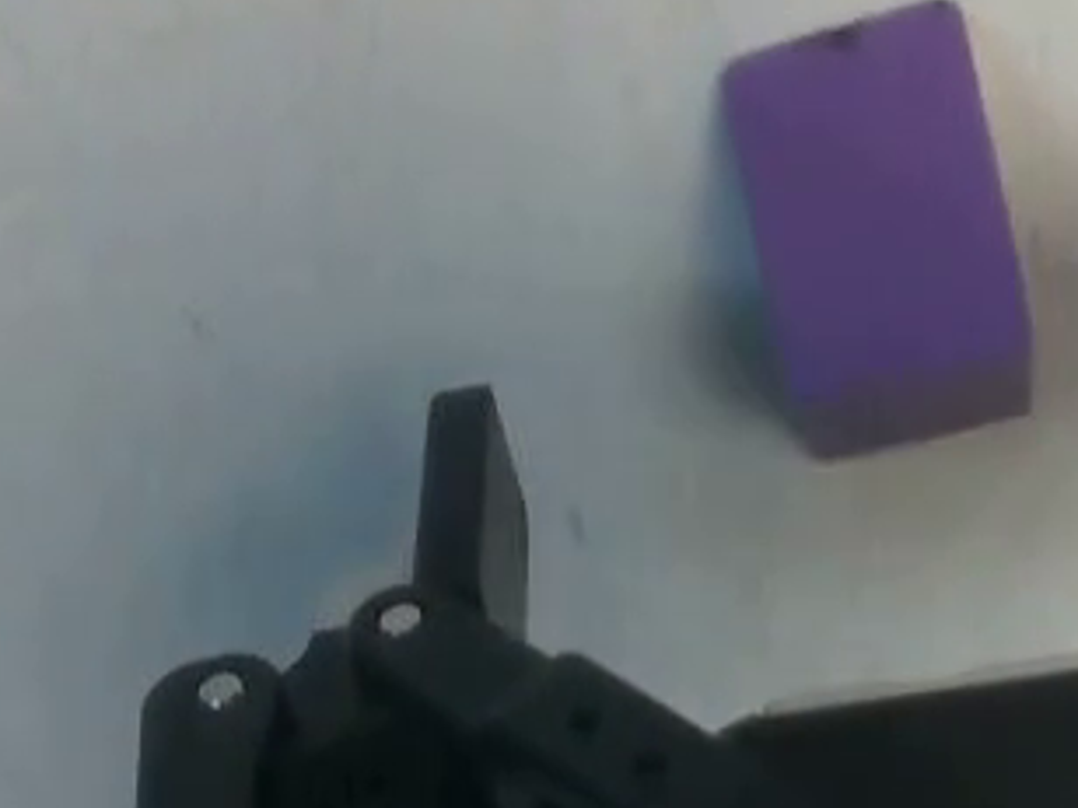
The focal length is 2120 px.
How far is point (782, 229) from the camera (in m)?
0.24
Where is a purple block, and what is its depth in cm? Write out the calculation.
Pixel: (859, 124)
Edge pixels: (840, 30), (924, 435)
Span in the image = sqrt((924 - 840)^2 + (435 - 30)^2) = 414 px
Physical span ≈ 4.9 cm
Distance = focal length * physical span / span in the image = 2120 * 4.9 / 414 = 25.1 cm
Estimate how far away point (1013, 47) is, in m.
0.25
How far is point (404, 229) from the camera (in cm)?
26.5
